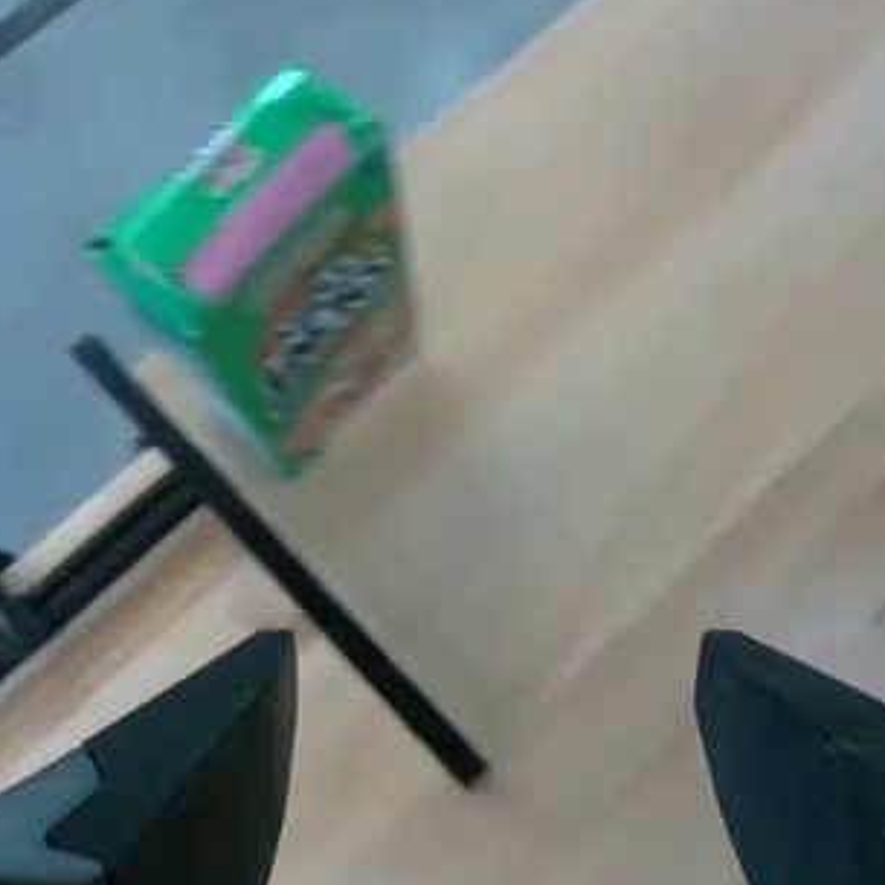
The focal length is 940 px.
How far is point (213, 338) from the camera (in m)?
0.238
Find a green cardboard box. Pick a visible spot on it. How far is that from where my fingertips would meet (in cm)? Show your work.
Where the fingertips would meet: at (511, 677), depth ~ 11.0 cm
Green cardboard box: at (268, 259), depth ~ 23.4 cm
Forward = object depth - fingertip depth = 23.4 - 11.0 = 12.4 cm
Right of the fingertips ~ -4.9 cm
Down from the fingertips ~ -8.2 cm
Straight-line distance = sqrt(forward**2 + right**2 + down**2) = sqrt(12.4**2 + (-4.9)**2 + (-8.2)**2) = 15.7 cm
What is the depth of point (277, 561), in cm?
29.6
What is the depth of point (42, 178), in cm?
161.8
